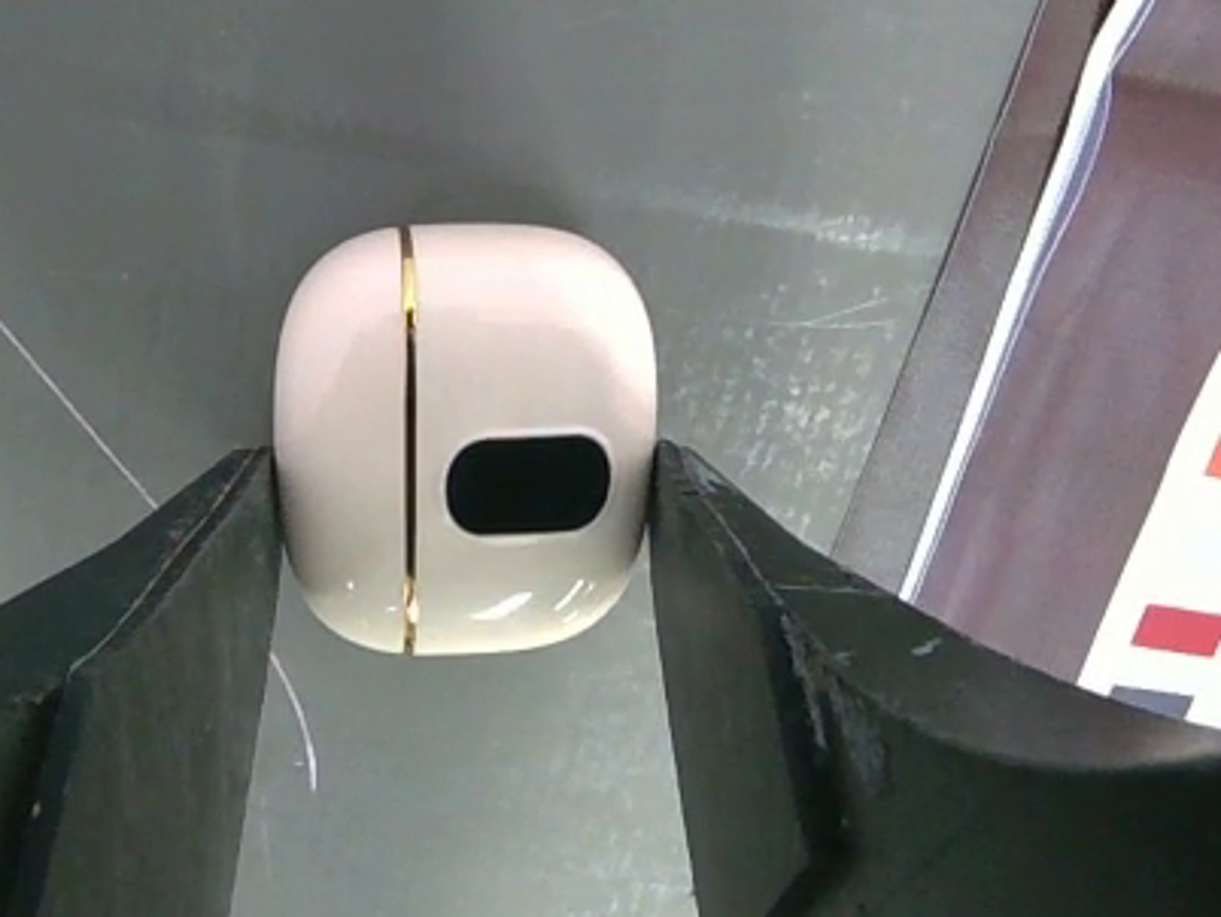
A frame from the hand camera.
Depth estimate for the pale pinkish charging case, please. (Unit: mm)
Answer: 129 millimetres
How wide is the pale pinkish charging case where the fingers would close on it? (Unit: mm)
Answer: 42 millimetres
